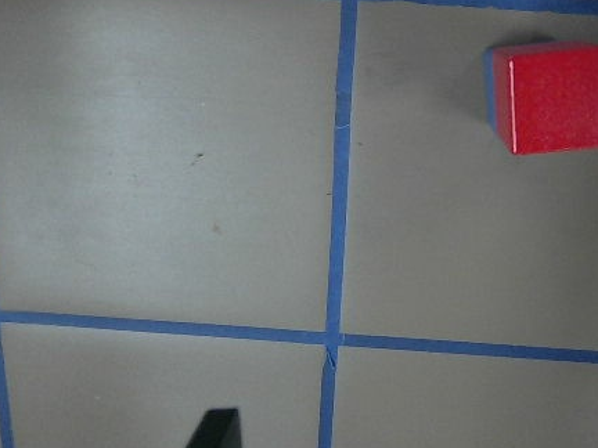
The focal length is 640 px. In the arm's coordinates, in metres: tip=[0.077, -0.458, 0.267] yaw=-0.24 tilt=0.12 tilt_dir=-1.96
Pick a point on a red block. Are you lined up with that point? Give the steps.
Red block: at (546, 89)
Where the gripper would land: (412, 185)
Error right in the picture: about 0.069 m
Error up in the picture: about 0.067 m
Picture right, in the arm's axes = (cos(yaw), sin(yaw)) = (cos(-0.24), sin(-0.24)) = (0.971, -0.238)
Picture up, in the arm's axes = (-sin(yaw), cos(yaw)) = (0.238, 0.971)
Move = error right * picture right + error up * picture up = 0.069 * (0.971, -0.238) + 0.067 * (0.238, 0.971) = (0.083, 0.049) m
Goal = tip + move = (0.077, -0.458) + (0.083, 0.049) = (0.160, -0.409) m
Length of the move = sqrt(0.083^2 + 0.049^2) = 0.096 m
Lined up (within 0.02 m)? 0.096 >= 0.02, so no
